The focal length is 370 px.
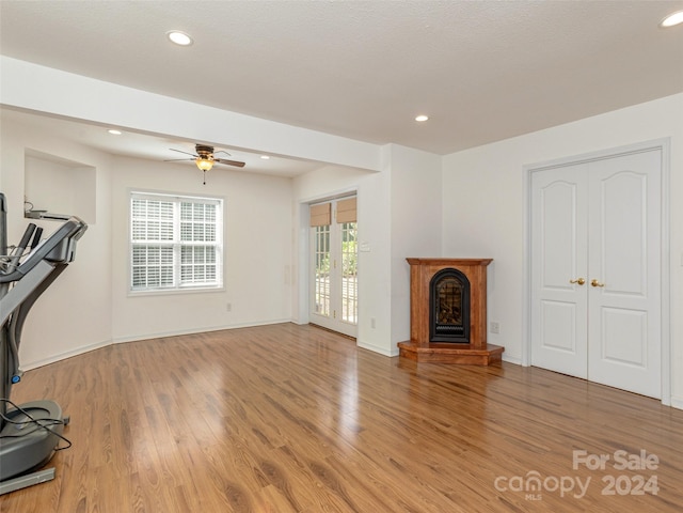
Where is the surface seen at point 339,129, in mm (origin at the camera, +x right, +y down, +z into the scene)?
(-18, -1406, 4078)

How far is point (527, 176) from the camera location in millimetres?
4184

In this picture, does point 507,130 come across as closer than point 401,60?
No

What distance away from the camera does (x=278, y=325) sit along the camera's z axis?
6.45 metres

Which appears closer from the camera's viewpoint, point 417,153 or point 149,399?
point 149,399

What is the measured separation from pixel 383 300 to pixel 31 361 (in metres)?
4.04

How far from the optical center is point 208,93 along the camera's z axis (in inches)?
123

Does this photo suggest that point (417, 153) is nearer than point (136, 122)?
No

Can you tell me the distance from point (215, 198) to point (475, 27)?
188 inches

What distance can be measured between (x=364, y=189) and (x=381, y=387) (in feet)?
8.68

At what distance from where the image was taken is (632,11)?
2027 mm

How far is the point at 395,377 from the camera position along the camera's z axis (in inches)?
150

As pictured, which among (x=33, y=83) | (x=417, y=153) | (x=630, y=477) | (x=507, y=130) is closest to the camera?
(x=630, y=477)

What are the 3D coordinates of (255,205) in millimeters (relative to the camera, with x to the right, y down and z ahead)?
(-1494, -882, 6379)

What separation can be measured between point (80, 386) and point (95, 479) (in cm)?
176

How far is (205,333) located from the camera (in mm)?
5746

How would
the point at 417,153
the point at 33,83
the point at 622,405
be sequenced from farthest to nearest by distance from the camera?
the point at 417,153 > the point at 622,405 > the point at 33,83

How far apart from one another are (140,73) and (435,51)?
7.10ft

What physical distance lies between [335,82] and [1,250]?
2.53 m

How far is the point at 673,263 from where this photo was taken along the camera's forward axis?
3.12 m

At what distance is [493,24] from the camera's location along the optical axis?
2.15 meters

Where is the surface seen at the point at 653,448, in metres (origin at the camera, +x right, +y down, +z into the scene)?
(2.07, 1.27, 2.44)

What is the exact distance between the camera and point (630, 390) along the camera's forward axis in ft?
11.2
